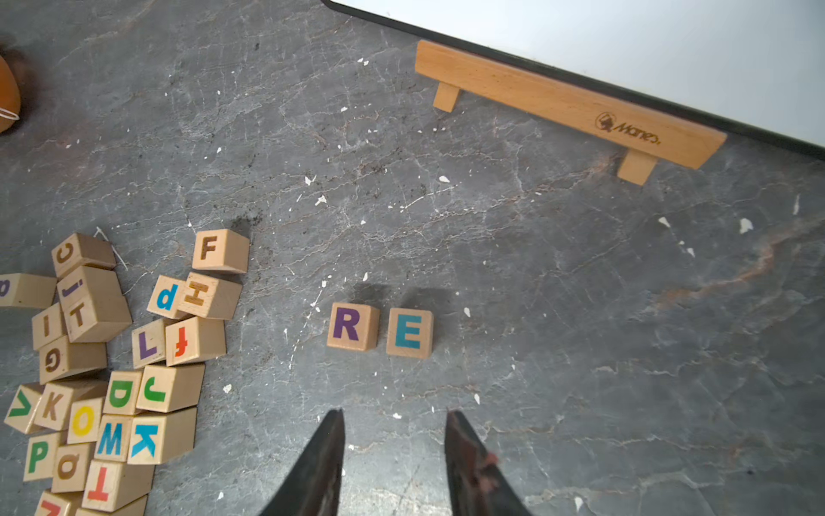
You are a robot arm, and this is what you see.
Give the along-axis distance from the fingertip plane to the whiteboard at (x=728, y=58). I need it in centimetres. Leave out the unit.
11.2
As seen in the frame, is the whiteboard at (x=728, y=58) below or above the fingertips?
above
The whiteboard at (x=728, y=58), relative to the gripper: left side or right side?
right
